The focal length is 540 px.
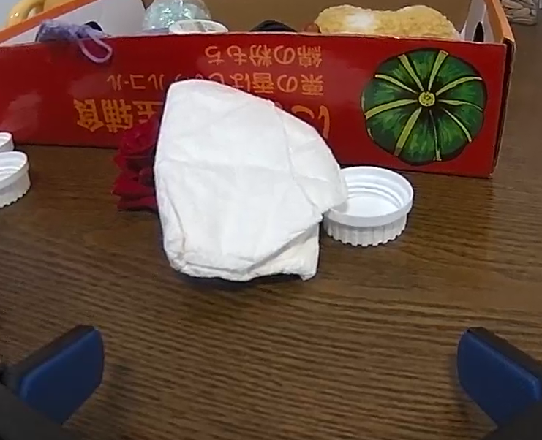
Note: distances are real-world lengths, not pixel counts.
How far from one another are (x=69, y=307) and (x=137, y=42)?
143 mm

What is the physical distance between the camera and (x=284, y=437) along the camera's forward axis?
0.490ft

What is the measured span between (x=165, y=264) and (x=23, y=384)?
0.13 meters

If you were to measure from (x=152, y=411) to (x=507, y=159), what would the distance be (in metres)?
0.22

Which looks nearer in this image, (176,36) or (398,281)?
(398,281)

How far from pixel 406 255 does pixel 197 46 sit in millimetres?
144

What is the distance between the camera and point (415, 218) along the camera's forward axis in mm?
237

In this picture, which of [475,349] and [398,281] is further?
[398,281]

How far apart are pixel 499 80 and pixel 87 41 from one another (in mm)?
212

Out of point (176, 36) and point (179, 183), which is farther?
point (176, 36)

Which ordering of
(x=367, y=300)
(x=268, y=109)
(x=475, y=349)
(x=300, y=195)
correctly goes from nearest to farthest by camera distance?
(x=475, y=349) → (x=367, y=300) → (x=300, y=195) → (x=268, y=109)

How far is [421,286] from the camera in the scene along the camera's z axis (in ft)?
0.65

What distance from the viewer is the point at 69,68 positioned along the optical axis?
0.951 feet

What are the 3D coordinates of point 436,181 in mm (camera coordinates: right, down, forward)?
(82, -19, 260)

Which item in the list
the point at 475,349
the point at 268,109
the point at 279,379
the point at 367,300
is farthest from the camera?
the point at 268,109

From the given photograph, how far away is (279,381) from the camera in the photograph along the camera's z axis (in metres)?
0.17

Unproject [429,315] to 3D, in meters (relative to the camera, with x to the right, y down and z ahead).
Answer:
(0.056, 0.034, 0.186)

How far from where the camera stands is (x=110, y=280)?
216mm

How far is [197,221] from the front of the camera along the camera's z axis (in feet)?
0.66

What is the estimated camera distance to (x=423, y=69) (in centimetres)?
23.5

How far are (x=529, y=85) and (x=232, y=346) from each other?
31.7 cm

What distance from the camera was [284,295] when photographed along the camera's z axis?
0.661 ft

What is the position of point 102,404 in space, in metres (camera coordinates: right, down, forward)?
(-0.055, 0.060, 0.163)
